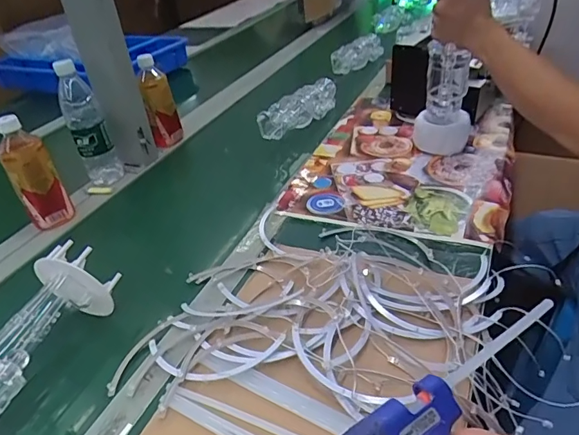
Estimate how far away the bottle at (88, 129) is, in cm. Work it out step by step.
Opposite edges: (60, 60), (110, 185)
Real size ≈ 24.1 cm
Apparent size = √((110 − 60)² + (185 − 60)²) = 135 px
Focal length ≈ 460 px
Distance from the camera = focal length × real size / apparent size = 460 × 24.1 / 135 = 82.1 cm
